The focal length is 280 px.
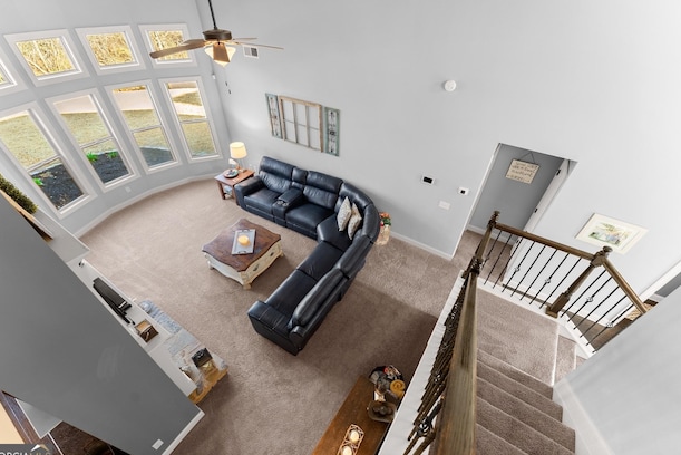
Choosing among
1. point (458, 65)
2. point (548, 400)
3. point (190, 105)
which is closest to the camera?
point (548, 400)

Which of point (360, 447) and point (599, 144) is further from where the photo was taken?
point (599, 144)

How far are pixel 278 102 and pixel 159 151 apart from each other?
13.2ft

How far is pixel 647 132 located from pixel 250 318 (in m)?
5.14

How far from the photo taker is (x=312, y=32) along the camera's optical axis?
4.59 meters

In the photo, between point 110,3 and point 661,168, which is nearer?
point 661,168

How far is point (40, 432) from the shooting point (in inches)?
81.7

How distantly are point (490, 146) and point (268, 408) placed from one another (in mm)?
4545

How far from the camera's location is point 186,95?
891cm

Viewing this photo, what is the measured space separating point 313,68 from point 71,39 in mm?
3984

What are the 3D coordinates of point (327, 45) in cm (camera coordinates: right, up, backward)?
(-22, 292, -456)

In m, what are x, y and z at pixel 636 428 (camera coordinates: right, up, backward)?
(1.84, -1.25, -1.77)

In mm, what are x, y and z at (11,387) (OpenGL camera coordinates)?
(-1784, -868, -1522)

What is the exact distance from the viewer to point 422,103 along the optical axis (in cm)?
421

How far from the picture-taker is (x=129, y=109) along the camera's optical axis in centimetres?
699

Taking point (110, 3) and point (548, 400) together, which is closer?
point (548, 400)

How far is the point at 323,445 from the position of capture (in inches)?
110

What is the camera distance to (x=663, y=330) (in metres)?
1.79

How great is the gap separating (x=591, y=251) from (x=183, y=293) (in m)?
6.23

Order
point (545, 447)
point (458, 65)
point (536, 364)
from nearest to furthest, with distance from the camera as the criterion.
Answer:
point (545, 447), point (536, 364), point (458, 65)

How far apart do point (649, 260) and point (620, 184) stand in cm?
116

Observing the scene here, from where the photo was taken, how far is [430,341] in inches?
108

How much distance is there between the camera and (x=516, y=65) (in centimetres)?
339
